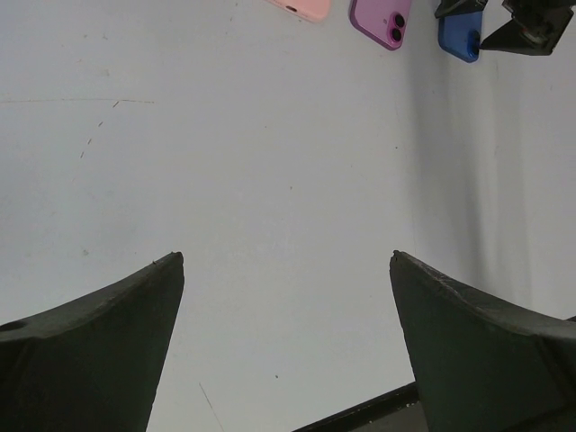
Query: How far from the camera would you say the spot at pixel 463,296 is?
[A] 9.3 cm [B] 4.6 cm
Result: [A] 9.3 cm
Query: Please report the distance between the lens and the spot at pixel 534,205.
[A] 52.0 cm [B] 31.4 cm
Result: [A] 52.0 cm
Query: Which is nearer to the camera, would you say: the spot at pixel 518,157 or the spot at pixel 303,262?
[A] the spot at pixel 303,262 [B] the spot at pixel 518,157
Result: [A] the spot at pixel 303,262
